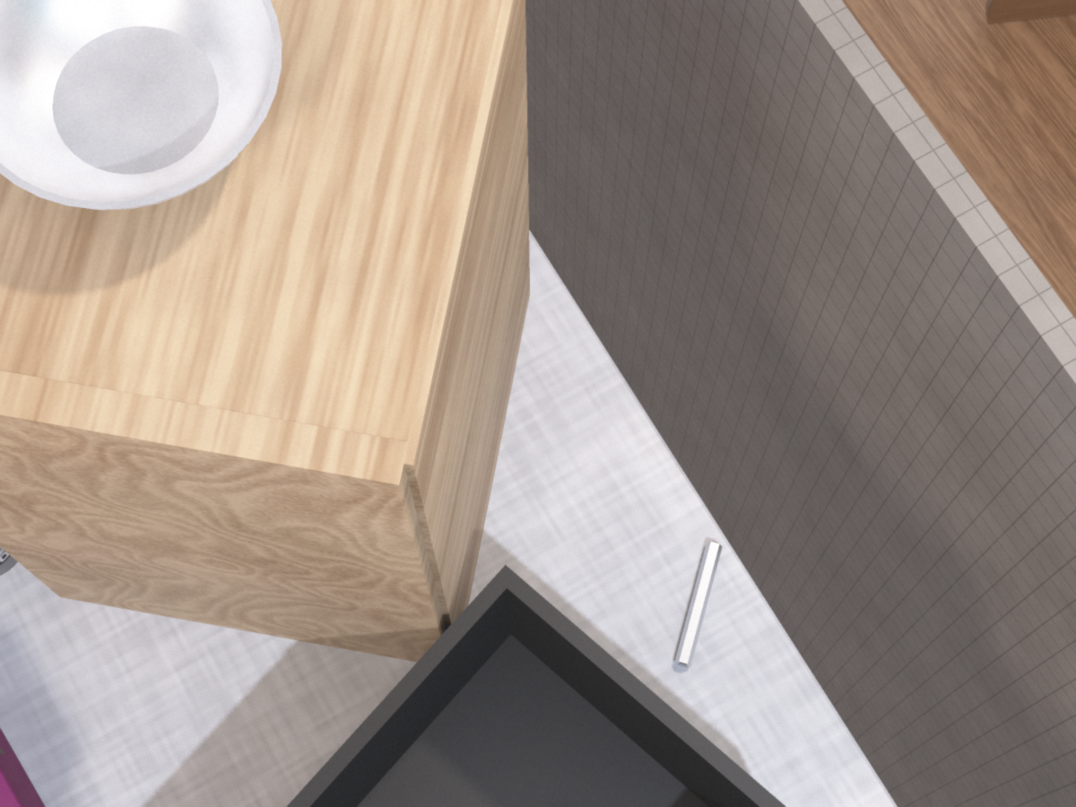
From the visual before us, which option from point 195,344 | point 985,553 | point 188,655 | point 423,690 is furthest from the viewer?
point 985,553

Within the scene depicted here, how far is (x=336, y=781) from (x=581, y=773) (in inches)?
6.41

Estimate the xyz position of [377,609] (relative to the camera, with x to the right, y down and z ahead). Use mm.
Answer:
(-78, 100, 864)

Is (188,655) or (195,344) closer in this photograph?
(195,344)

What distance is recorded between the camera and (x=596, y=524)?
3.323 feet

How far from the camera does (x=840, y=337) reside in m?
1.157

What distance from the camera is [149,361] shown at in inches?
25.71

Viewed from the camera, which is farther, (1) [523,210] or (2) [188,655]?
(2) [188,655]

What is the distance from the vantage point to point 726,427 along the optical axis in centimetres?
153.2

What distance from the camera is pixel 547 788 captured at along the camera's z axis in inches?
37.89

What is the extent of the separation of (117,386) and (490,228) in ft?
0.627

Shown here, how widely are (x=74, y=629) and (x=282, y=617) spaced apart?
5.52 inches

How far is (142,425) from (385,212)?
121 mm

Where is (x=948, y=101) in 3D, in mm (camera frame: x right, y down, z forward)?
(474, -349, 2050)

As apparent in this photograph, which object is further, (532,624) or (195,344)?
(532,624)

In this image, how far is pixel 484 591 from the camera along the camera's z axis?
0.878 meters

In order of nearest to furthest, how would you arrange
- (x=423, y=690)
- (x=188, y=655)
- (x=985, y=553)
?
(x=423, y=690), (x=188, y=655), (x=985, y=553)

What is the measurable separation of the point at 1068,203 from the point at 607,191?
747mm

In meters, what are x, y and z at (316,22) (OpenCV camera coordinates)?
(-0.087, -0.150, 0.698)

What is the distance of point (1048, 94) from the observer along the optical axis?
80.83 inches

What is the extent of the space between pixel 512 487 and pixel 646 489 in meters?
0.077

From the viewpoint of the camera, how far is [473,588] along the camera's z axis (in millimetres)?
1001

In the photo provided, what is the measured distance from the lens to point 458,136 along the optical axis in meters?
0.682
